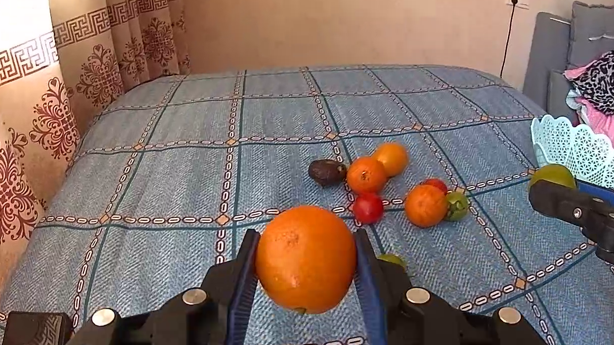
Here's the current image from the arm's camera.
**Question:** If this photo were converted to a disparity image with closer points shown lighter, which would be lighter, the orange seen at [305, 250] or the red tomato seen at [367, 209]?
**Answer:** the orange

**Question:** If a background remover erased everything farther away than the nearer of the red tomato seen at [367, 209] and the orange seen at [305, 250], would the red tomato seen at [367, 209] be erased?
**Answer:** yes

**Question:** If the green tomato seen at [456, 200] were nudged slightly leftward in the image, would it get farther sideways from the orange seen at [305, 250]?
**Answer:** no

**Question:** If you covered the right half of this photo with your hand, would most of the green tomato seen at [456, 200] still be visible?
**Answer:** no

